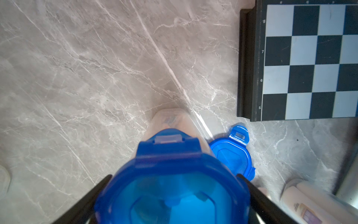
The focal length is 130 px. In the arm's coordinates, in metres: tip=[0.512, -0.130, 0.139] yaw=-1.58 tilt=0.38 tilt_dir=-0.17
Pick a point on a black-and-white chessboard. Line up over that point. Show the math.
Black-and-white chessboard: pixel (310, 58)
Going straight down, the gripper lands at: (170, 134)
Error right in the image: about 0.190 m
Error up in the image: about 0.108 m
Image right, in the arm's axes = (cos(yaw), sin(yaw)) = (cos(-1.58), sin(-1.58)) = (-0.009, -1.000)
Image up, in the arm's axes = (-sin(yaw), cos(yaw)) = (1.000, -0.009)
Move = error right * image right + error up * image up = 0.190 * (-0.009, -1.000) + 0.108 * (1.000, -0.009) = (0.106, -0.191) m
Goal = tip + move = (0.512, -0.130) + (0.106, -0.191) = (0.618, -0.321) m
Length of the move = sqrt(0.106^2 + (-0.191)^2) = 0.218 m
Lined up before the move (within 0.02 m)? 0.218 >= 0.02, so no
